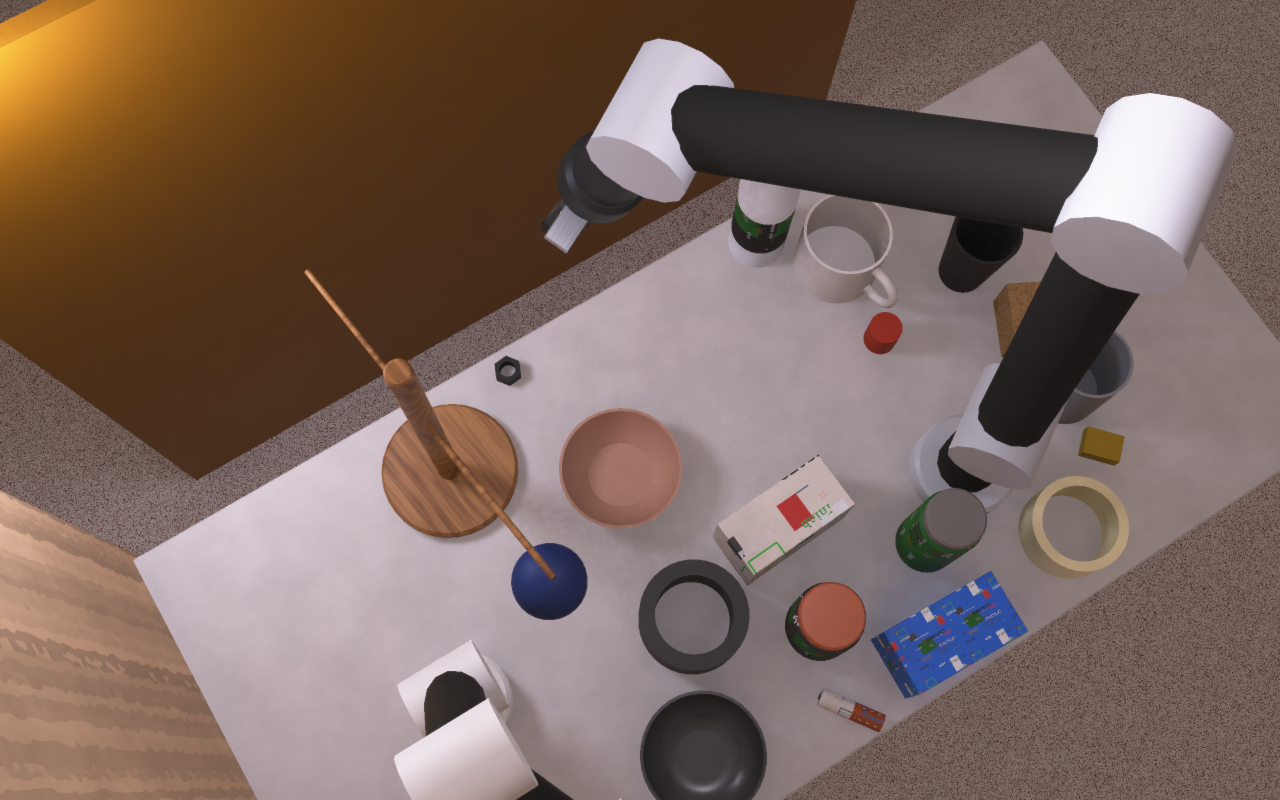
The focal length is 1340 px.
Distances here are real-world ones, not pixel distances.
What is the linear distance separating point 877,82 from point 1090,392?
1.05 meters

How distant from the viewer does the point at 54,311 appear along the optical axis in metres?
1.43

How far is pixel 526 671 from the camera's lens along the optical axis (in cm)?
131.5

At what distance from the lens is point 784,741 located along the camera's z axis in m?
1.30

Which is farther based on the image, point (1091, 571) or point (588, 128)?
point (588, 128)

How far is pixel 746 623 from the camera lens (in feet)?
4.21

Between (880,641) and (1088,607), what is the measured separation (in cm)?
89.0

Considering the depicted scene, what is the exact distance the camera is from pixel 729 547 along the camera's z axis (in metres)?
1.30

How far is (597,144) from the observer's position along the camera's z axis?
3.118 ft

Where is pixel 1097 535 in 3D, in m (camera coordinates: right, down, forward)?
(0.466, 0.138, 1.361)

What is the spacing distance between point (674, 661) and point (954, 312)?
482mm

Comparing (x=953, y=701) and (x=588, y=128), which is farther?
(x=953, y=701)

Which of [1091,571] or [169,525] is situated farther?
[169,525]

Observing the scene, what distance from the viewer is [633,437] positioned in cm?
137.3

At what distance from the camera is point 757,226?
4.376ft

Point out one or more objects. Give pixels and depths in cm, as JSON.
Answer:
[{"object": "battery", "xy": [851, 710], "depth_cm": 129.2}]

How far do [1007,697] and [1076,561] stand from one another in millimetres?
774

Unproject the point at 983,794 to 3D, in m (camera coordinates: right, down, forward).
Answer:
(0.507, 0.582, 1.972)
